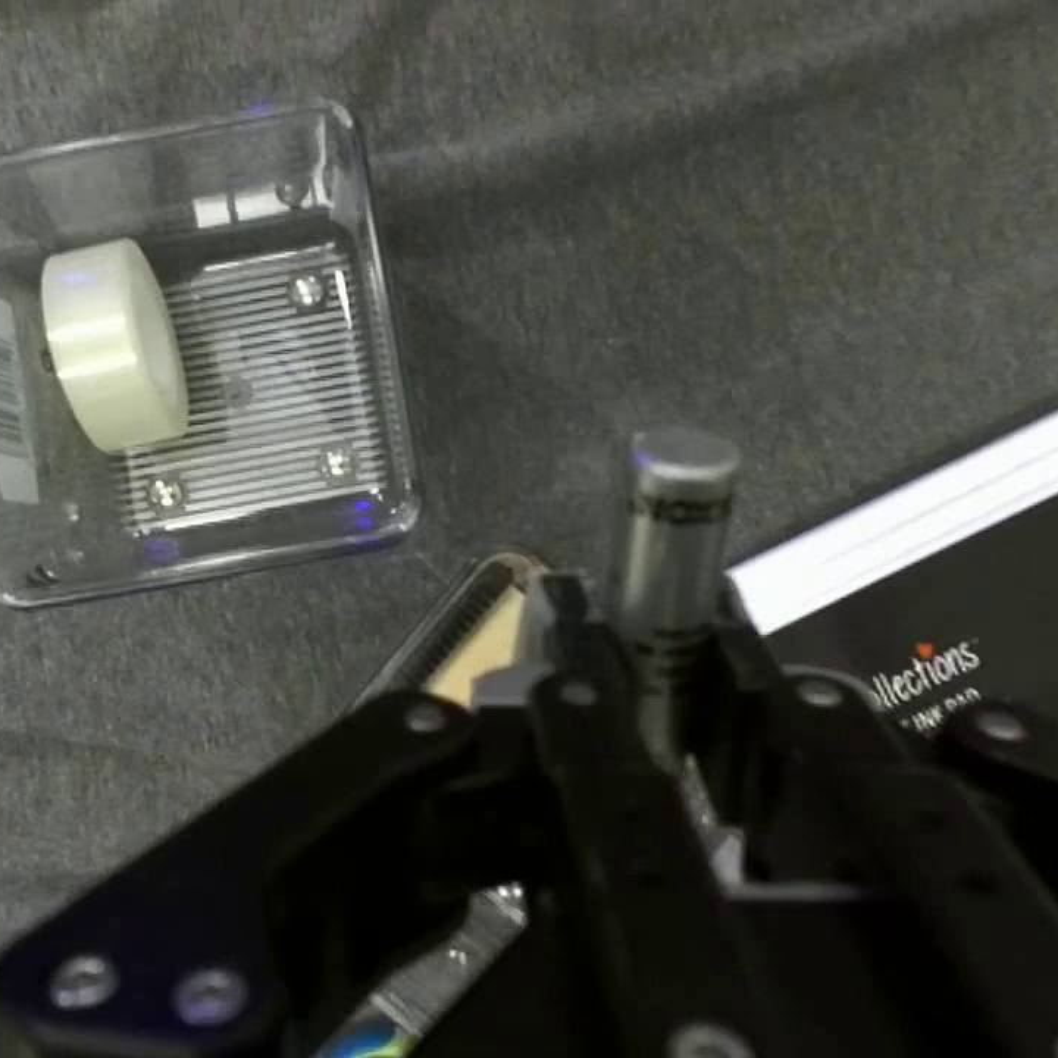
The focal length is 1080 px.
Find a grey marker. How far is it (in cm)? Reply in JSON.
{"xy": [681, 460], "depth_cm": 14.3}
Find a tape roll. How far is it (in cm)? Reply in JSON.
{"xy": [106, 310], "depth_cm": 26.9}
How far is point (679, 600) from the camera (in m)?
0.15
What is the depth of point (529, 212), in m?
0.31
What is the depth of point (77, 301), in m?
0.27
